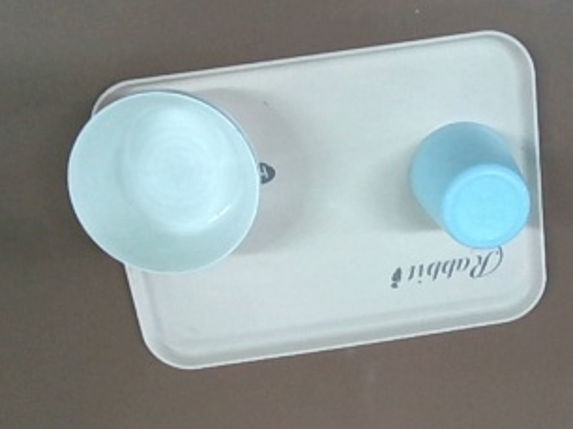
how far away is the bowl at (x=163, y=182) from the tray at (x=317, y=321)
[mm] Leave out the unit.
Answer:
157
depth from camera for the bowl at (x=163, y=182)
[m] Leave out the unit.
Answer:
0.513
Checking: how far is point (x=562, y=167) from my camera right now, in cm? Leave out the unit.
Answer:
51.8
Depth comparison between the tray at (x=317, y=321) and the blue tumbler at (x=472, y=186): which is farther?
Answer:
tray
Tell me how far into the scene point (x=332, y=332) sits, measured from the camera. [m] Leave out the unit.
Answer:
0.562
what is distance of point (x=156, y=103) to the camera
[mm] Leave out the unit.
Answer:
475
